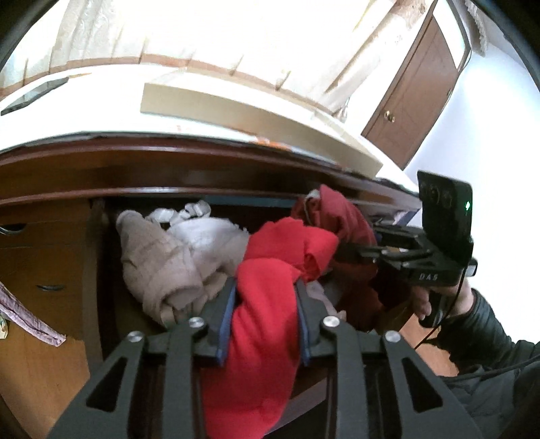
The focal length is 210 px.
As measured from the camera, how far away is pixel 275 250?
12.3 centimetres

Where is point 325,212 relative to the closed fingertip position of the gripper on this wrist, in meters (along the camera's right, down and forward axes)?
(0.052, -0.051, 0.040)

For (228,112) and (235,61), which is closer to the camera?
(228,112)

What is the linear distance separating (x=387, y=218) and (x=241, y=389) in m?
0.616

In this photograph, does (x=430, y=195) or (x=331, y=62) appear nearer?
(x=430, y=195)

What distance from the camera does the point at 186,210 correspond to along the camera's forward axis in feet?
0.834

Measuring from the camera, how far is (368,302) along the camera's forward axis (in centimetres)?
24.6

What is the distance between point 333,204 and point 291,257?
7.9 centimetres

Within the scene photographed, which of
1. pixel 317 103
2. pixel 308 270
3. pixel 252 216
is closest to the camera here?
pixel 308 270

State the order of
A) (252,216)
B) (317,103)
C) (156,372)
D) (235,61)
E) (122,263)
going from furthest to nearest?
(317,103)
(235,61)
(252,216)
(122,263)
(156,372)

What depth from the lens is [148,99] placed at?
133 millimetres

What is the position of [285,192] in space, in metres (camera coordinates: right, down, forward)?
(0.024, -0.043, 0.230)

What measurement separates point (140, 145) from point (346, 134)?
1.075 ft

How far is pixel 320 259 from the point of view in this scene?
0.120 m

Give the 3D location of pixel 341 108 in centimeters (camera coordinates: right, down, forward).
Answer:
(36.8, -58.3, 81.4)

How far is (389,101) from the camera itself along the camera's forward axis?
2.904 feet

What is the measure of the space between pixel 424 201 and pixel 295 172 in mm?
134

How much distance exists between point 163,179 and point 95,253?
0.269 feet

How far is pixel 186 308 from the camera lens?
17.4 centimetres

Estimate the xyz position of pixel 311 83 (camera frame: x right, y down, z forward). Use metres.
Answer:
(0.184, -0.576, 0.645)

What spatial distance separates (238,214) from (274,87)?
582mm

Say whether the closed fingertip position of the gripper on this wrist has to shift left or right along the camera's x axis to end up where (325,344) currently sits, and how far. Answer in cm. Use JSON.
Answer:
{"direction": "right", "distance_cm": 2.4}

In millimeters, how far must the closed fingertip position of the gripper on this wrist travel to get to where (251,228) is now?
220

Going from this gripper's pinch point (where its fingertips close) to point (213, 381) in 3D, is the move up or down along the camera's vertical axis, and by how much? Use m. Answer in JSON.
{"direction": "down", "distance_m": 0.034}

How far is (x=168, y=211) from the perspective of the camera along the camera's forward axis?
9.67 inches

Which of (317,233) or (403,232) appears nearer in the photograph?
(317,233)

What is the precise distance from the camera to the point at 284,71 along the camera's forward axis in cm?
58.1
